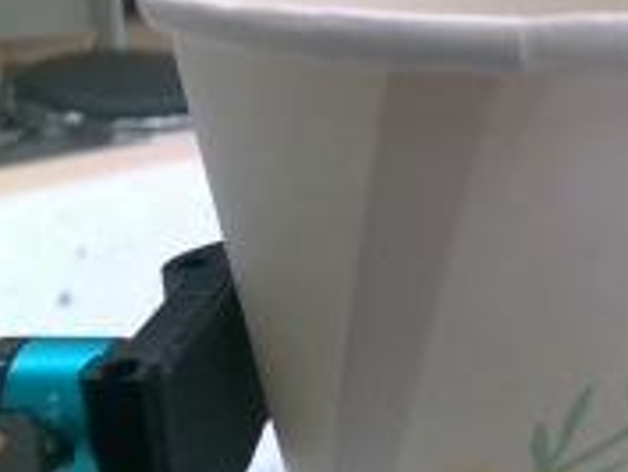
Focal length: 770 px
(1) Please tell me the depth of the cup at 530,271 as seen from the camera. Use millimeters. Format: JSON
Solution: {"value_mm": 62}
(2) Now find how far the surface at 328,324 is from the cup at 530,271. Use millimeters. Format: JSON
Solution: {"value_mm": 21}
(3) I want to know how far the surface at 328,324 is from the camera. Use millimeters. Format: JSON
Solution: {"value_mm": 74}
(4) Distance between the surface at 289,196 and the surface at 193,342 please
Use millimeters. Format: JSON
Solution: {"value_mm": 20}
